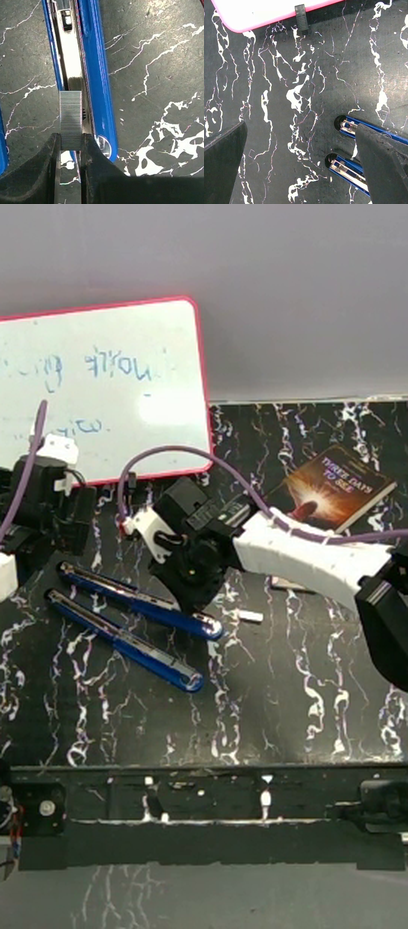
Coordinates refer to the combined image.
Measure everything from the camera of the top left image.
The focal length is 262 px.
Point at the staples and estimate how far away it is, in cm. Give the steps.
Position in the image: (71, 120)
Opposite edges: (59, 121), (81, 121)
Size in the image = 81 - 59 = 22 px
True size ≈ 1.3 cm
Depth = focal length × true size / size in the image = 262 × 1.3 / 22 = 15.5 cm
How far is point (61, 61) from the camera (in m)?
0.145
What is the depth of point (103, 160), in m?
0.102
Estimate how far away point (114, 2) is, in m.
0.157
